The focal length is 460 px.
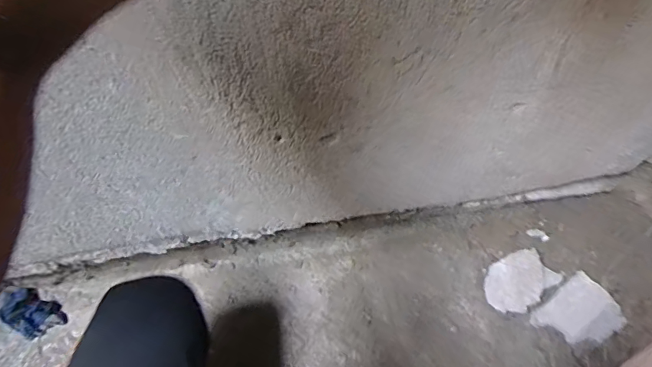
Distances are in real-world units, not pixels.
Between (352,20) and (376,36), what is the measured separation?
3.1 cm

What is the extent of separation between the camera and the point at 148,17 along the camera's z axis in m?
0.345

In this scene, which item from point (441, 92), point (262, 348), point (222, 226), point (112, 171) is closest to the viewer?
point (441, 92)

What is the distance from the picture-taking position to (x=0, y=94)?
187mm

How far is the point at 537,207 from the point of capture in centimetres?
86.0

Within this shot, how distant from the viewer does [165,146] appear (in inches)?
19.72

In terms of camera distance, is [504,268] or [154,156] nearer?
[154,156]

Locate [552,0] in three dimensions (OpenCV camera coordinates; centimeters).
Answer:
(19.3, -15.6, 38.2)

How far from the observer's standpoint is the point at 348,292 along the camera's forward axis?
86.8 cm

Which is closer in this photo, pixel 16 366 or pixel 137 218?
pixel 137 218

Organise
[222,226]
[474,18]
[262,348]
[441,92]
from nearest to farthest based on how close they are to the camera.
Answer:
[474,18] → [441,92] → [222,226] → [262,348]

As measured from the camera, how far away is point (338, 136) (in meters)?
0.531

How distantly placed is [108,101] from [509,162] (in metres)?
0.517

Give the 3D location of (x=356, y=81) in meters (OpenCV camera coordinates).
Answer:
(0.030, -0.099, 0.445)

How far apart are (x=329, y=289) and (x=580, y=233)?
0.472 meters

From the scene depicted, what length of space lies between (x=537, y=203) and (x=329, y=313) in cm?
43.6

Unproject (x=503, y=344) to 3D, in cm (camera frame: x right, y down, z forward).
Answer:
(29.7, 26.9, 76.3)

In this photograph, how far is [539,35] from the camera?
0.418 metres

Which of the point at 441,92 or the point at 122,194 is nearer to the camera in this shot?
the point at 441,92

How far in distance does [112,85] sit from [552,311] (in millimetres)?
736

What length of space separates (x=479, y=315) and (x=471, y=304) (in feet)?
0.069

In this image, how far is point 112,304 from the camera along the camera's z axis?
0.603 metres

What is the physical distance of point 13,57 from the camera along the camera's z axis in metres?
0.187
